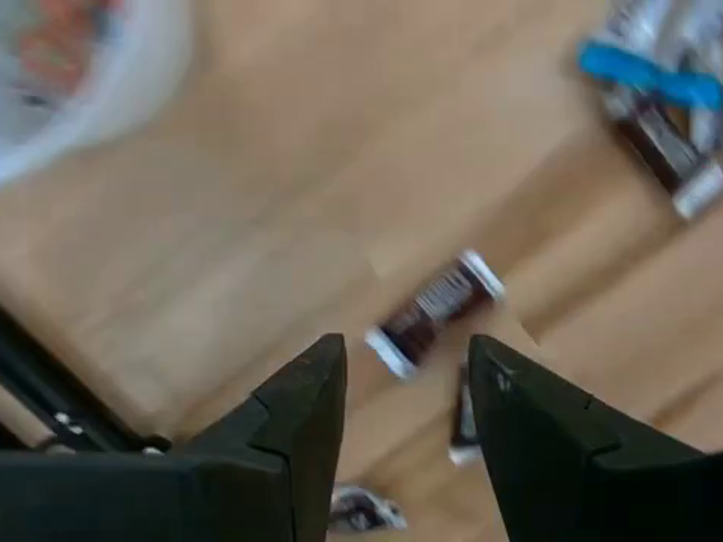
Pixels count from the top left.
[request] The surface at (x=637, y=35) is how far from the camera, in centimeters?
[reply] 23.7
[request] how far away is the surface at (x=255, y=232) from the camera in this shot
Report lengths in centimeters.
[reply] 27.5
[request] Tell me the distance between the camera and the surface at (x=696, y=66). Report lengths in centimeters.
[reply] 24.8
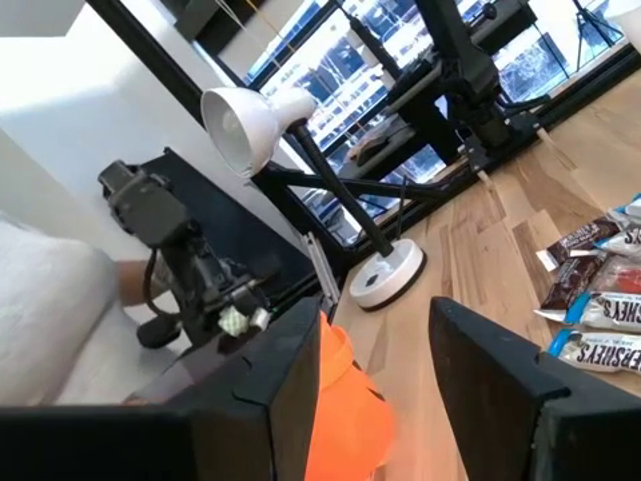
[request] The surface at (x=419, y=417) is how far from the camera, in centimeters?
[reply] 38.3
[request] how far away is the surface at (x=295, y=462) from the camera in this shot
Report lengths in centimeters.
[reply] 7.7
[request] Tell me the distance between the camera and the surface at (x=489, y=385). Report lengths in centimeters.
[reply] 7.2
